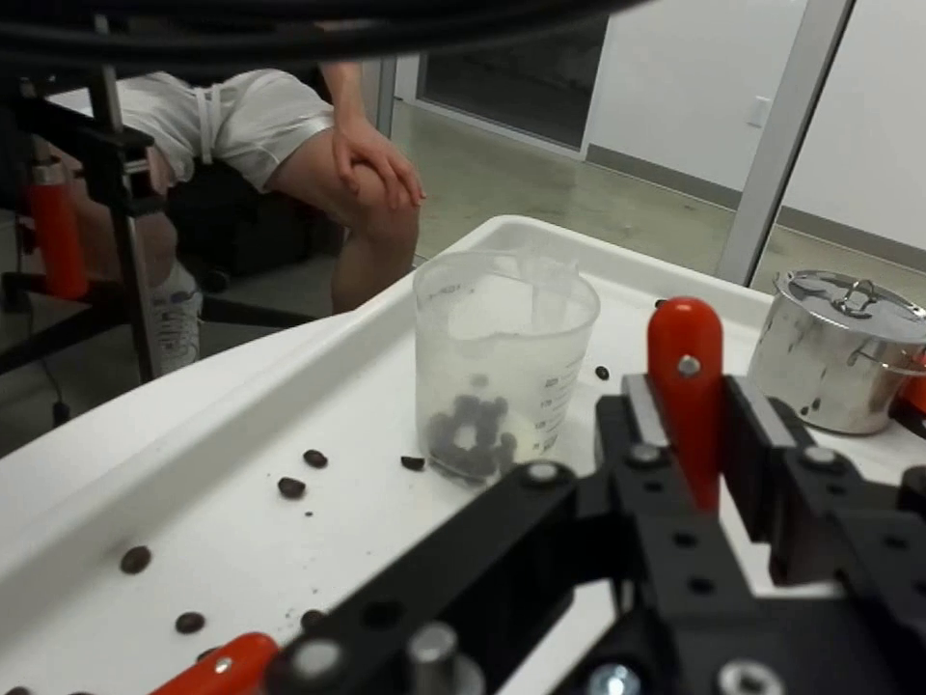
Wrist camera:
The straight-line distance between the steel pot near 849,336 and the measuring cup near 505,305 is 0.189 m.
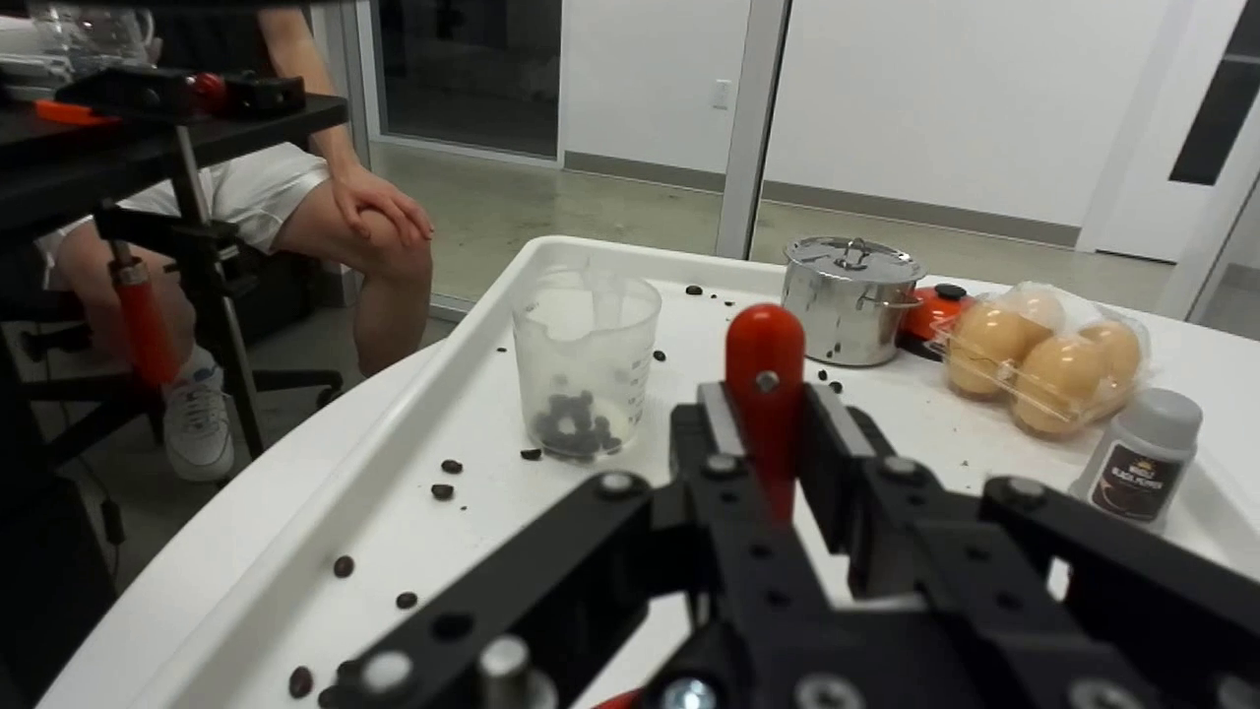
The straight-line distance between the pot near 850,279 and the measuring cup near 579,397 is 0.216 m.
